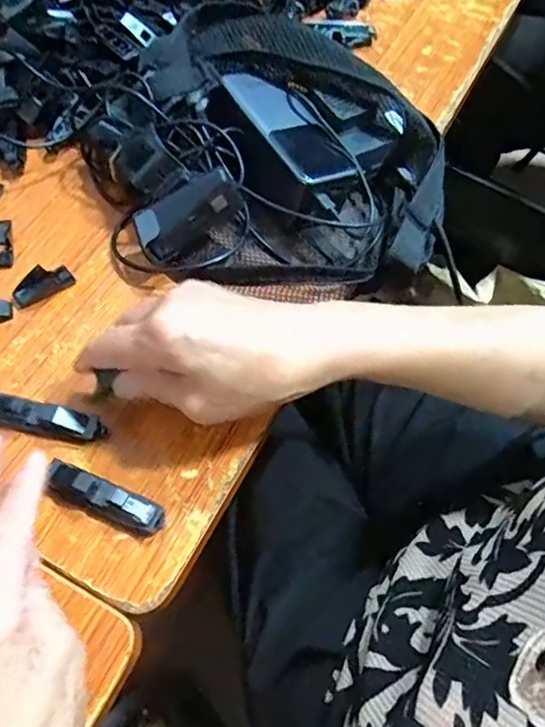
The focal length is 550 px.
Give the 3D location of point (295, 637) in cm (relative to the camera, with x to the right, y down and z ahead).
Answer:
(1.6, 19.4, 39.0)

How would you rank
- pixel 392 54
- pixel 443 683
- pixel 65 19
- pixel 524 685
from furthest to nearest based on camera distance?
1. pixel 392 54
2. pixel 65 19
3. pixel 443 683
4. pixel 524 685

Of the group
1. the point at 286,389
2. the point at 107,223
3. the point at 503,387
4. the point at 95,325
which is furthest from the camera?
the point at 107,223

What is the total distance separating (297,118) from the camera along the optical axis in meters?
0.42

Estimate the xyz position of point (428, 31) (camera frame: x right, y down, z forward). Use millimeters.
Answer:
(160, -341, 567)

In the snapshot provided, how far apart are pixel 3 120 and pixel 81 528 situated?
32.4 cm

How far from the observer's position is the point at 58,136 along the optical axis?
44.7cm

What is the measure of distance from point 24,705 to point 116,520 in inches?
3.97

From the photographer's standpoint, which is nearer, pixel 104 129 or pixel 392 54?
pixel 104 129

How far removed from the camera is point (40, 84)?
440 millimetres

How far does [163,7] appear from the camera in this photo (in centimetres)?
53.4

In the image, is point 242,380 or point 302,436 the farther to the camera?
point 302,436

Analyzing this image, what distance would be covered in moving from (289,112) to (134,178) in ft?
0.43

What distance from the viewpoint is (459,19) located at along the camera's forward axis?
0.58m

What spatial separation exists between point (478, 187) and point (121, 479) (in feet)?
2.72

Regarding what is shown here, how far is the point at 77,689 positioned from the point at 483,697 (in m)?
0.18

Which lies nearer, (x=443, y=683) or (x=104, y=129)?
(x=443, y=683)

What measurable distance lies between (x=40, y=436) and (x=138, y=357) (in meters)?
0.10

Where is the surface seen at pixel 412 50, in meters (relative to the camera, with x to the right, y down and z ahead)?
(0.141, -0.315, 0.557)

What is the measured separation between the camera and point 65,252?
0.41m

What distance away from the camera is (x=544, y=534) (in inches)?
9.90

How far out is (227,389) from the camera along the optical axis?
281mm

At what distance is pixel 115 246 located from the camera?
415mm
